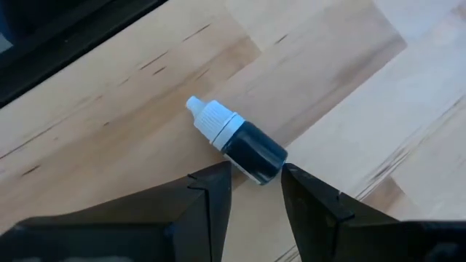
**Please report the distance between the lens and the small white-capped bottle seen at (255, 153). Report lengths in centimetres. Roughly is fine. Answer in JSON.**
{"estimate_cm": 9}

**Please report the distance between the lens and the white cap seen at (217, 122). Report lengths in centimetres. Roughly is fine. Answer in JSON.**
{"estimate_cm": 9}

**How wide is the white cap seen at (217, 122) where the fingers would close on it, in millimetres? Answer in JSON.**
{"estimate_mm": 13}

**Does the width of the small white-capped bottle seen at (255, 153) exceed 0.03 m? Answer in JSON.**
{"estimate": false}

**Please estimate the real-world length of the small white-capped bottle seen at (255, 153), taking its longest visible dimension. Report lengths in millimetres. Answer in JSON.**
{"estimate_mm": 49}

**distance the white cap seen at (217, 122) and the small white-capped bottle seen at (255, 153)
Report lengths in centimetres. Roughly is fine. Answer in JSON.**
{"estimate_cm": 2}

